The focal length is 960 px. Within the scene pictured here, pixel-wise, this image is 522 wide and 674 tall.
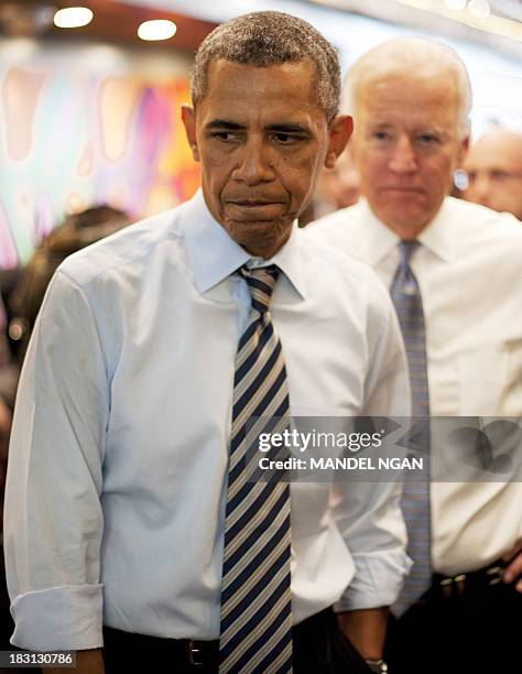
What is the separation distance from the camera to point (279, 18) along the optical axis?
4.12 ft

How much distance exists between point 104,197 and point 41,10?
0.34 metres

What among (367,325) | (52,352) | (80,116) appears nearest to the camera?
(52,352)

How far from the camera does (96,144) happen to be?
5.90ft

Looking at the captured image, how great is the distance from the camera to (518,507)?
156 cm

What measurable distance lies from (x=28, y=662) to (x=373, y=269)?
0.80m

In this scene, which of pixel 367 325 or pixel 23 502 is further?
pixel 367 325

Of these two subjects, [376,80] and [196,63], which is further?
[376,80]

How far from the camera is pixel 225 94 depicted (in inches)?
48.6

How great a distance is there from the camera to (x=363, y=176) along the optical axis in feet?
5.21

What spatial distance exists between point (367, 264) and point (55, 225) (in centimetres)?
53

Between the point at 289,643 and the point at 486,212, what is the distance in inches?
30.5

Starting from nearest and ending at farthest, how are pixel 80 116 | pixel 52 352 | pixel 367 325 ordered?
pixel 52 352, pixel 367 325, pixel 80 116

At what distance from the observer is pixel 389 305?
1.49m

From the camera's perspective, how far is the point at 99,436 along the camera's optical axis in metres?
1.24

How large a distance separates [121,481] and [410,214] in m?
0.67

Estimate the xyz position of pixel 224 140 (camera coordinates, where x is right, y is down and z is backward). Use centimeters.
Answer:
(-5, -26, -126)

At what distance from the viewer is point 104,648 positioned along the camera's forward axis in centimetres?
129

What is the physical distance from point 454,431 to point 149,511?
0.54 metres

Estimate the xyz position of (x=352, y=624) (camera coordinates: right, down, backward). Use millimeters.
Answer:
(146, 456, -1516)

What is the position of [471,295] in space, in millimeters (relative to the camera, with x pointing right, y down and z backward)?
(344, -67, -1562)

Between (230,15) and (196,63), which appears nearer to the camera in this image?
(196,63)

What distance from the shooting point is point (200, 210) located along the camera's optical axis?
1.34 metres
